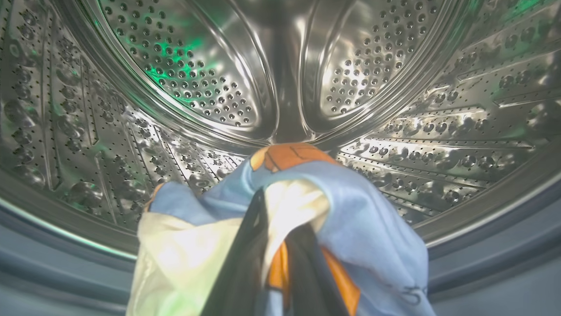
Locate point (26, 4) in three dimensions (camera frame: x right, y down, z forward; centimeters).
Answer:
(-24.9, -15.2, 22.6)

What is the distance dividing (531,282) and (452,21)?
0.314 m

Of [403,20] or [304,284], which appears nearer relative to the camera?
[304,284]

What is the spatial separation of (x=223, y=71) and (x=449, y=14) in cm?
29.9

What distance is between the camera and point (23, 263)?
0.337 feet

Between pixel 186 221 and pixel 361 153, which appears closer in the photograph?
pixel 186 221

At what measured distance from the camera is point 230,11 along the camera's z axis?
0.967ft

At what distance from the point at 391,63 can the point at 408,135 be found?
11.0 centimetres

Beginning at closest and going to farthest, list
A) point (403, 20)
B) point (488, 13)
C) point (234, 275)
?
1. point (234, 275)
2. point (488, 13)
3. point (403, 20)

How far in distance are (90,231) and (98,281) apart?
32 millimetres

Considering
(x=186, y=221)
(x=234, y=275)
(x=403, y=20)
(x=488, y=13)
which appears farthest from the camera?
(x=403, y=20)

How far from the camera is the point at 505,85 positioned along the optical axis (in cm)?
22.7

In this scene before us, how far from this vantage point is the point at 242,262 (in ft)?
0.219

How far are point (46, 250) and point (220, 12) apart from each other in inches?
11.50

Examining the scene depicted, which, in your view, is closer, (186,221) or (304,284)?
(304,284)

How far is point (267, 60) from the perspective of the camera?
330 mm

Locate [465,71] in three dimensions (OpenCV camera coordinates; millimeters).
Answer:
(215, -101, 276)

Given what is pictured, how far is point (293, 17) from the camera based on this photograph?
298 millimetres

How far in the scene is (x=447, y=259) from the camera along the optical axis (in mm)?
131

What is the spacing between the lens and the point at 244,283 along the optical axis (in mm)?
61

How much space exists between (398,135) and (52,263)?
369 millimetres

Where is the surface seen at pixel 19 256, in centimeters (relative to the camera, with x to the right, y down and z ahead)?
(-12.1, 4.5, 10.3)

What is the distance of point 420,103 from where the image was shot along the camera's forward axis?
0.330 metres
